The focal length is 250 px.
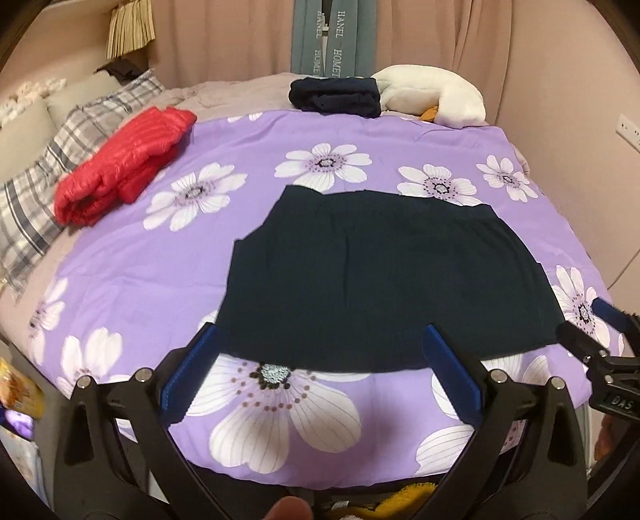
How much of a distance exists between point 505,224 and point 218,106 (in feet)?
3.678

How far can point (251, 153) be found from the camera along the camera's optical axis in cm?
65.0

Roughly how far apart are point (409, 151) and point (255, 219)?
0.511 meters

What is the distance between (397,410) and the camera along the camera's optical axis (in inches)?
8.97

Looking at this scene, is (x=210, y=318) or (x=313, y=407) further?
(x=210, y=318)

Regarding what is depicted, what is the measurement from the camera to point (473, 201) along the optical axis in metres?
0.505

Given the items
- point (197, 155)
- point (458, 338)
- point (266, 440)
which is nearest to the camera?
point (266, 440)

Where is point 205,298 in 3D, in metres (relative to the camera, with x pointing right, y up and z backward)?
(-0.168, -0.064, -0.332)

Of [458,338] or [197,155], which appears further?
[197,155]

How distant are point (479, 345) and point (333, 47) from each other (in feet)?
4.968

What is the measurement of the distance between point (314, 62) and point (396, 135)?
852mm

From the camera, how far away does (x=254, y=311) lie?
0.939ft

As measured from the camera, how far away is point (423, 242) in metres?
0.368

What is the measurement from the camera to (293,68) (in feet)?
3.618

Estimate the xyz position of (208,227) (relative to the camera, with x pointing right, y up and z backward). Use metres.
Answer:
(-0.212, 0.053, -0.440)

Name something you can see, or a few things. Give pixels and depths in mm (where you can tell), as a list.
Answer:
- grey plaid pillow (48,176)
- dark navy garment (379,280): 327 mm
- red jacket (124,164): 468 mm

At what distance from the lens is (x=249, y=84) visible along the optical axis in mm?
1024

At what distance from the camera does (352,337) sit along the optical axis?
0.277 meters
